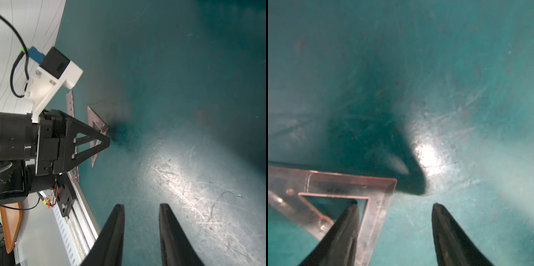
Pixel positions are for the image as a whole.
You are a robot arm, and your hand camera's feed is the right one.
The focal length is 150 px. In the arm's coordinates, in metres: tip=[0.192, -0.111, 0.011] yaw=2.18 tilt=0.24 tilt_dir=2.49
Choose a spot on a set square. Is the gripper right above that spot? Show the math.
Set square: at (314, 181)
Going straight down, the gripper lands at: (394, 205)
Error right in the image: about -0.045 m
Error up in the image: about 0.028 m
Image right, in the arm's axes = (cos(yaw), sin(yaw)) = (cos(2.18), sin(2.18)) = (-0.572, 0.820)
Image up, in the arm's axes = (-sin(yaw), cos(yaw)) = (-0.820, -0.572)
Move = error right * image right + error up * image up = -0.045 * (-0.572, 0.820) + 0.028 * (-0.820, -0.572) = (0.003, -0.053) m
Target = tip + move = (0.192, -0.111) + (0.003, -0.053) = (0.195, -0.164) m
Distance to move = sqrt(0.003^2 + (-0.053)^2) = 0.053 m
Lined up (within 0.02 m)? 0.053 >= 0.02, so no
